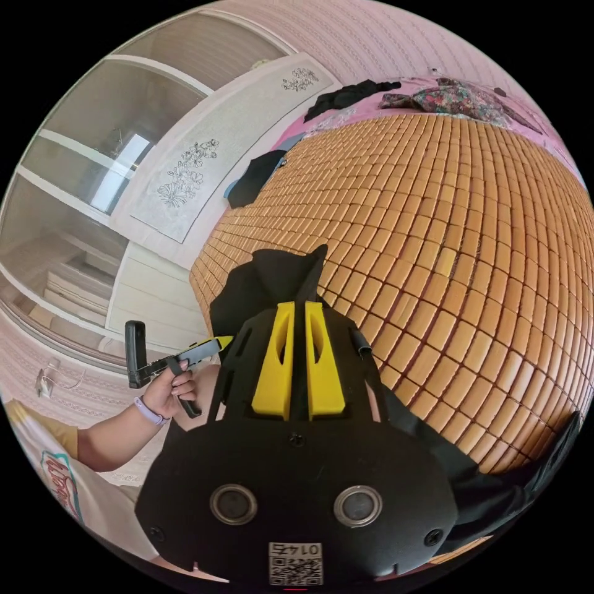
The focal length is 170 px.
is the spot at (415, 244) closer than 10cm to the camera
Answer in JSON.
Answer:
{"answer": false}
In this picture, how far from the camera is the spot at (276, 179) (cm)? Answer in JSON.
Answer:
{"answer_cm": 52.3}
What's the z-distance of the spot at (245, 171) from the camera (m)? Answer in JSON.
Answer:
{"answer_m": 0.662}
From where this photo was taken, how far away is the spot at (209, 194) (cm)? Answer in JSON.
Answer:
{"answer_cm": 70.0}
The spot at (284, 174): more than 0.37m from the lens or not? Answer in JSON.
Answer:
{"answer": true}
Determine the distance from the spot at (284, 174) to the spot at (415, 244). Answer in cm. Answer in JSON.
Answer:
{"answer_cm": 52.1}
